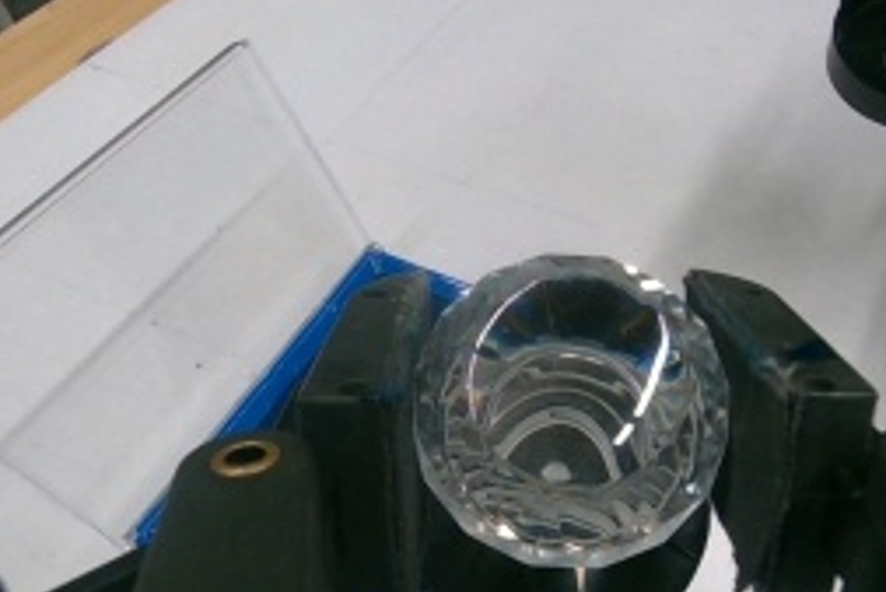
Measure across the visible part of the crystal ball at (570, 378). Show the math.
Actual span ≈ 4.0 cm
Edge pixels: (570, 257), (570, 565)
Span in pixels = 565 − 257 = 308 px
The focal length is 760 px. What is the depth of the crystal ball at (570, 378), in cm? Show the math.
Depth = focal length × actual span / span in pixels = 760 × 4.0 / 308 = 9.9 cm
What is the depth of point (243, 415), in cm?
24.6
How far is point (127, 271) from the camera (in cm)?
22.3
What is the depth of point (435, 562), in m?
0.106
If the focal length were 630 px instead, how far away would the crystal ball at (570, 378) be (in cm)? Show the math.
Depth = focal length × actual span / span in pixels = 630 × 4.0 / 308 = 8.2 cm
